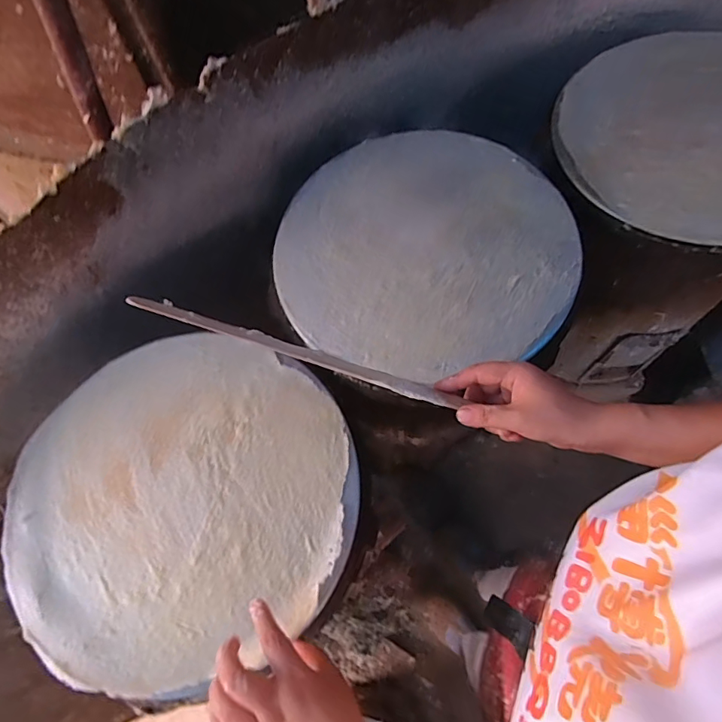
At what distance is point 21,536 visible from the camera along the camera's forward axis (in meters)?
0.49

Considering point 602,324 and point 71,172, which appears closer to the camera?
point 71,172

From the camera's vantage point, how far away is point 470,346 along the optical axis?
54.1 centimetres

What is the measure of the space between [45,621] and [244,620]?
20.1cm

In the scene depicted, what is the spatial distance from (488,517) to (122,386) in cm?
98.0

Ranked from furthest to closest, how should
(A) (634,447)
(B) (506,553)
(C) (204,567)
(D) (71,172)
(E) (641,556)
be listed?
(B) (506,553), (D) (71,172), (C) (204,567), (A) (634,447), (E) (641,556)

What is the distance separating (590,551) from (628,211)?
48.1cm

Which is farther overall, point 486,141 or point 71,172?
point 486,141

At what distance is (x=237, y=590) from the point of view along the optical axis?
45.3cm

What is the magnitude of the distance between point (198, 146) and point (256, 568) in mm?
529

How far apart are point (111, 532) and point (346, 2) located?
0.69 metres

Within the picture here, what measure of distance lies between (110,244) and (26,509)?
35.0 centimetres

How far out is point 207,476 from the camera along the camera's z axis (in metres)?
0.50

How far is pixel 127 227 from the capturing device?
64.1 cm

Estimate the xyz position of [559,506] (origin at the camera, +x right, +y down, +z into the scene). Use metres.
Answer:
(0.514, 0.379, 1.198)

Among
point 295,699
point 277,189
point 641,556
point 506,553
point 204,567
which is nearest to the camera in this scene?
point 641,556

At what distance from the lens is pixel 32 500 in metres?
0.50

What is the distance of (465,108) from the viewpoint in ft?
2.69

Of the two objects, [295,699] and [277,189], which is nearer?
[295,699]

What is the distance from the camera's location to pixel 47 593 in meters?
0.47

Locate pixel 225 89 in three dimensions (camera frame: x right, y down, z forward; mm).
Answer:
(-169, -337, 596)

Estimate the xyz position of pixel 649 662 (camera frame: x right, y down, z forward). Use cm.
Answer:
(15.0, 15.7, 23.7)

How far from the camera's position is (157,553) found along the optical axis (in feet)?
1.54
